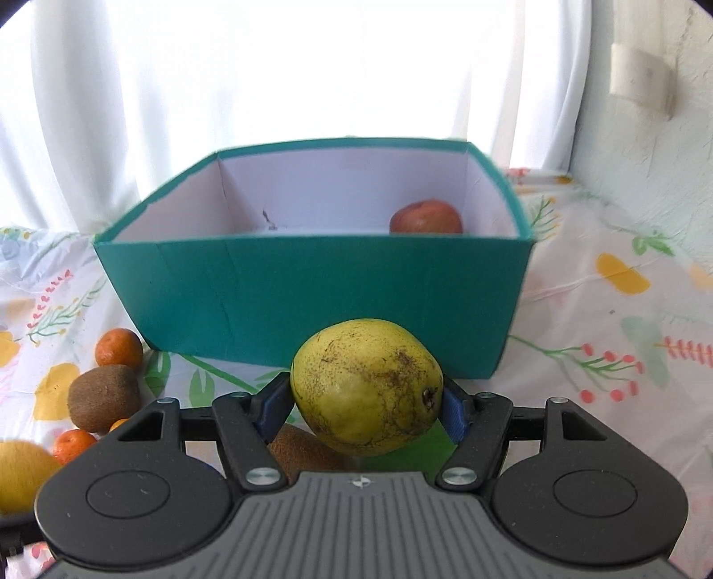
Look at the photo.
Would the red apple lead if the red apple and the yellow-green fruit at (367, 385) got reeled in toward the camera together?
1: no
2: yes
1
To push the yellow-green fruit at (367, 385) toward the kiwi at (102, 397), which side of the yellow-green fruit at (367, 385) does my hand go on, left or right, from the camera's view?
1: left
2: right
2
Suppose a camera move to centre the kiwi is too small. Which side of centre will the kiwi still be on, right or left?
1: right
2: left
2
